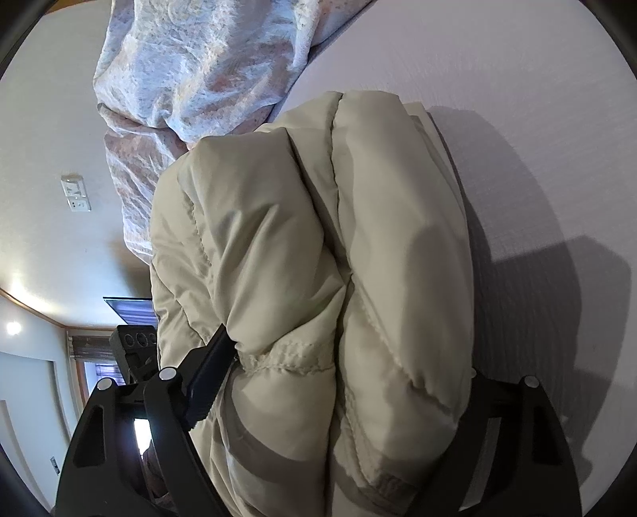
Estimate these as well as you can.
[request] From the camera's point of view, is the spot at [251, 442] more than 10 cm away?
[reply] No
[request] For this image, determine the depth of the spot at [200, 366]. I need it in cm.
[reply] 7.4 cm, roughly.
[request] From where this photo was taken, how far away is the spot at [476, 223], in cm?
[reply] The spot at [476, 223] sits about 9.3 cm away.
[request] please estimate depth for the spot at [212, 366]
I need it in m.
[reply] Looks like 0.078 m.
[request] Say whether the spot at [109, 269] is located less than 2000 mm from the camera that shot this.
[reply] Yes
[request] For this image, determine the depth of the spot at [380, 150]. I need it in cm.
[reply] 7.4 cm.
